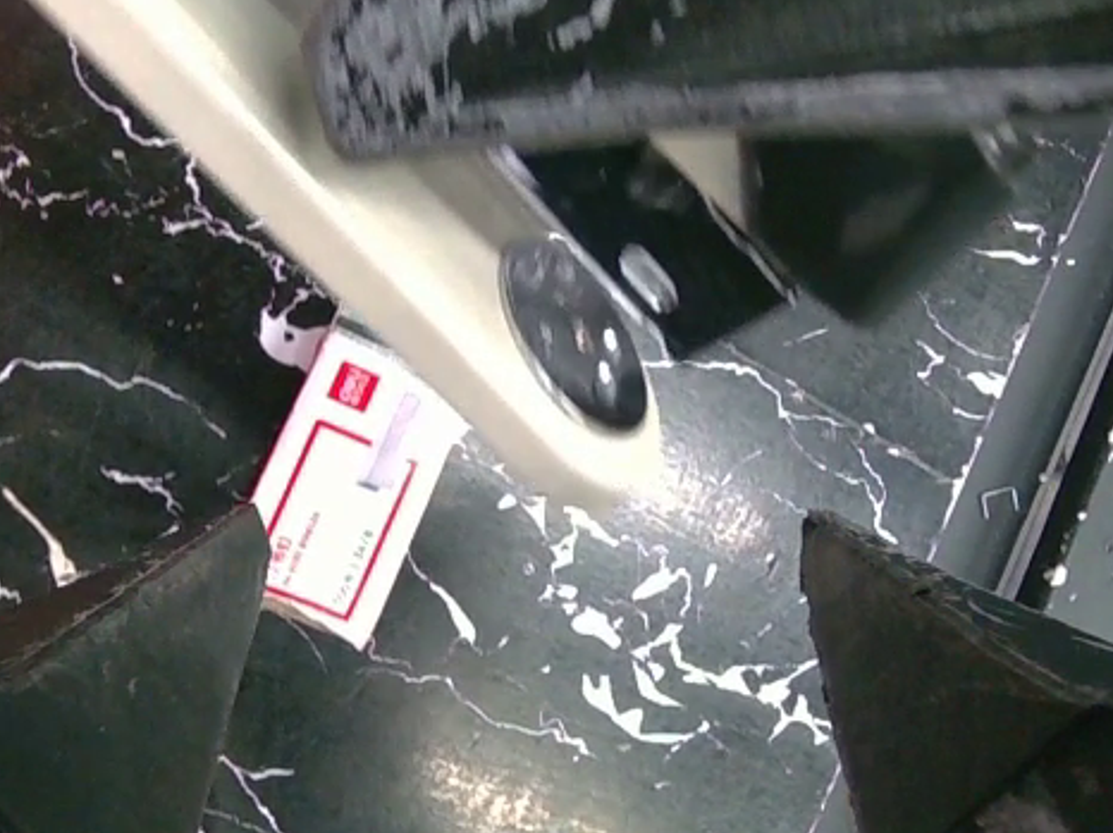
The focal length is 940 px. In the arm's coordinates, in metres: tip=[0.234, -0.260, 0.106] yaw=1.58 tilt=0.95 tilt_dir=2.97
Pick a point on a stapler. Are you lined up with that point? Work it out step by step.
Stapler: pixel (249, 144)
Going straight down, the gripper lands at: (436, 509)
Error right in the picture ~ -0.042 m
Error up in the picture ~ 0.040 m
Picture right, in the arm's axes = (cos(yaw), sin(yaw)) = (cos(1.58), sin(1.58)) = (-0.009, 1.000)
Picture up, in the arm's axes = (-sin(yaw), cos(yaw)) = (-1.000, -0.009)
Move = error right * picture right + error up * picture up = -0.042 * (-0.009, 1.000) + 0.040 * (-1.000, -0.009) = (-0.040, -0.042) m
Target = tip + move = (0.234, -0.260) + (-0.040, -0.042) = (0.194, -0.302) m
Length of the move = sqrt((-0.040)**2 + (-0.042)**2) = 0.058 m
Lined up (within 0.02 m)? 0.058 >= 0.02, so no
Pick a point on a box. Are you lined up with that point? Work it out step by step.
Box: pixel (357, 502)
Going straight down, the gripper lands at: (436, 509)
Error right in the picture ~ -0.021 m
Error up in the picture ~ 0.002 m
Picture right, in the arm's axes = (cos(yaw), sin(yaw)) = (cos(1.58), sin(1.58)) = (-0.009, 1.000)
Picture up, in the arm's axes = (-sin(yaw), cos(yaw)) = (-1.000, -0.009)
Move = error right * picture right + error up * picture up = -0.021 * (-0.009, 1.000) + 0.002 * (-1.000, -0.009) = (-0.002, -0.021) m
Target = tip + move = (0.234, -0.260) + (-0.002, -0.021) = (0.232, -0.281) m
Length of the move = sqrt((-0.002)**2 + (-0.021)**2) = 0.021 m
Lined up (within 0.02 m)? 0.021 >= 0.02, so no
